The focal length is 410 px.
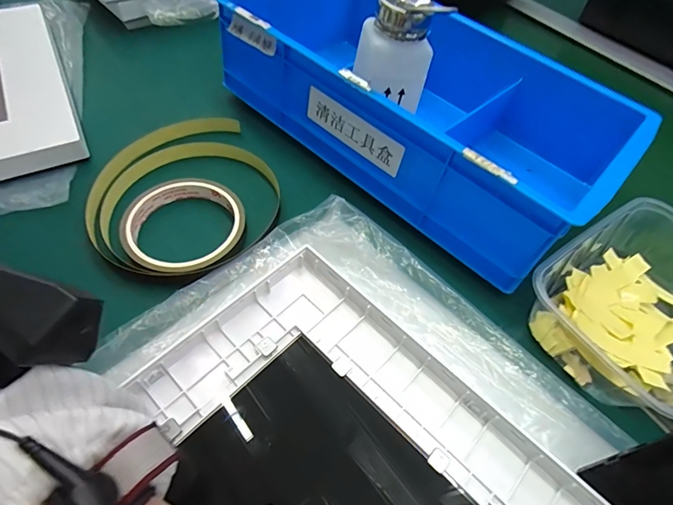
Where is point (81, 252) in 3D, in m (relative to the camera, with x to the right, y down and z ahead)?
(-0.191, 0.000, 0.305)

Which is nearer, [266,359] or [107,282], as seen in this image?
[266,359]

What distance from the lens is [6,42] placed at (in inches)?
17.46

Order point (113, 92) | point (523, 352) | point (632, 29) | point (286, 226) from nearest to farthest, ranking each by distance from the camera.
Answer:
point (523, 352) < point (286, 226) < point (113, 92) < point (632, 29)

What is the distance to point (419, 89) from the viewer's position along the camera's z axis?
1.048 feet

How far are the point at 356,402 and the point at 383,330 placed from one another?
73.9cm

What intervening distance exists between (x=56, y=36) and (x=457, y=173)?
1.557 feet

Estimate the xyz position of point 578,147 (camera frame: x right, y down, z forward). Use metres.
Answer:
(0.249, -0.108, 0.421)

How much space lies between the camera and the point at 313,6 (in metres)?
0.448

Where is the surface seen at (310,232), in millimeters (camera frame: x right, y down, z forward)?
(-19, -15, 306)

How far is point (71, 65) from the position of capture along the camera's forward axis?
16.83 inches

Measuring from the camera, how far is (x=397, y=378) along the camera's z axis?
10.07 inches

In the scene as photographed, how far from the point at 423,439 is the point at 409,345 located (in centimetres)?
5.4

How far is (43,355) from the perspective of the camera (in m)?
0.158

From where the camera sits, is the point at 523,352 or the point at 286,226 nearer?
the point at 523,352

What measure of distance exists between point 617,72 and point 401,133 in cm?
52.5

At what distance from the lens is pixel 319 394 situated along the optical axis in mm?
946

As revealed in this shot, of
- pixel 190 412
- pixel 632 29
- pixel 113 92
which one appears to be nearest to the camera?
pixel 190 412

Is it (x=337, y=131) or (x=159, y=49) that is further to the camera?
(x=159, y=49)

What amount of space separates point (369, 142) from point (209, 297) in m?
0.170

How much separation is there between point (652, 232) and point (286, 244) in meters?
0.290

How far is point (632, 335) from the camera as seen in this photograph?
0.936 ft

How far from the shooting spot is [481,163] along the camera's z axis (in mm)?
262
